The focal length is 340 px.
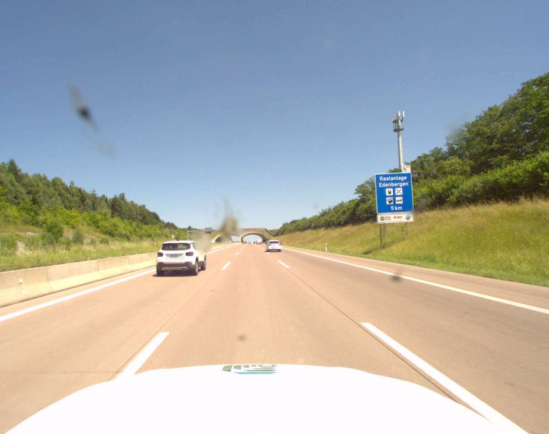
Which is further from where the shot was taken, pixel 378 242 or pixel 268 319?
pixel 378 242

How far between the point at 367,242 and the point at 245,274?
90.0 ft

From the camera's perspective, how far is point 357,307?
7453 millimetres

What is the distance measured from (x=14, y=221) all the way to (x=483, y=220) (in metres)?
63.8

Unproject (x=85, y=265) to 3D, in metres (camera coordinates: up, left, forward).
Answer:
(-1.80, 7.20, 12.10)

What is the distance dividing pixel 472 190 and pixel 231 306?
103 feet

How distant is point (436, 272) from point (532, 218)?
9.68 metres

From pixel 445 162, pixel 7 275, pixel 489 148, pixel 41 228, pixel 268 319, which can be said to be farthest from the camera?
pixel 445 162

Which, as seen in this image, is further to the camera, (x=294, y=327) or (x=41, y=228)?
(x=41, y=228)

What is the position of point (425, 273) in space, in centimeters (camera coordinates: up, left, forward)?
(-235, -614, 1441)

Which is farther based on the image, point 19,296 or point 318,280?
point 318,280

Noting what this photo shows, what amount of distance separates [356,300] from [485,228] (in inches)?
709

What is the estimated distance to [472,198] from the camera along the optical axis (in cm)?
3258

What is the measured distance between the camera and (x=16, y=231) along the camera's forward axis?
50420 mm

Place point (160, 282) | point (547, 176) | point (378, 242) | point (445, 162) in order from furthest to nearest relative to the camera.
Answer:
point (445, 162)
point (378, 242)
point (547, 176)
point (160, 282)

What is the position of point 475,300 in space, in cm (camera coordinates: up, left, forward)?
(-196, -466, 825)

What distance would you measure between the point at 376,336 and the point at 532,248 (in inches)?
580

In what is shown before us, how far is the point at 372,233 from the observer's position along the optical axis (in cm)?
4053

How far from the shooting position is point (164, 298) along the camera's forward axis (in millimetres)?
8634

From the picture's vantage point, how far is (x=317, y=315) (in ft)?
21.7

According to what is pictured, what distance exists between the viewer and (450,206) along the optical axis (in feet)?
114

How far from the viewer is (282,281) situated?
12260 millimetres

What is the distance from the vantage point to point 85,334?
17.2 ft
